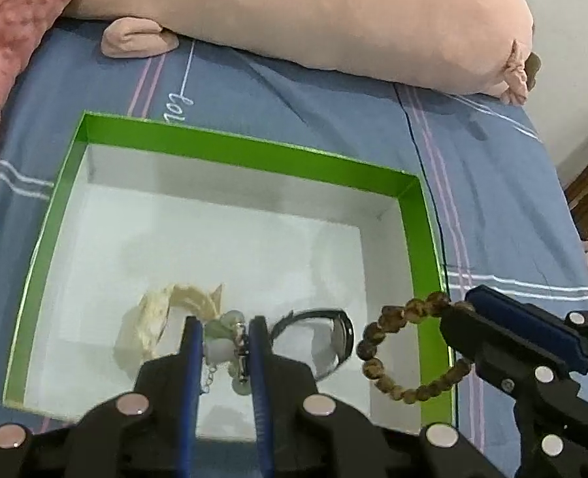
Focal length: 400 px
Query: Depth to the cream watch near (156, 321), please.
Result: 22.9 cm
Query: Give the depth of the blue striped sheet near (287, 98) relative to the camera.
Result: 41.6 cm
Query: The black watch near (326, 333) is how far from the camera?
Result: 31.1 cm
Query: Estimate the camera's range to the green box near (425, 268).
Result: 30.1 cm
Query: From the camera's point of view, how much farther is the spot at pixel (441, 184) than the spot at pixel (271, 370)?
Result: 34.9 cm
Query: The spot at pixel (412, 463): less than 4.7 cm from camera? True or false?
Result: false
Query: the spot at pixel (34, 122) or the spot at pixel (334, 1) nearer to camera
Result: the spot at pixel (34, 122)
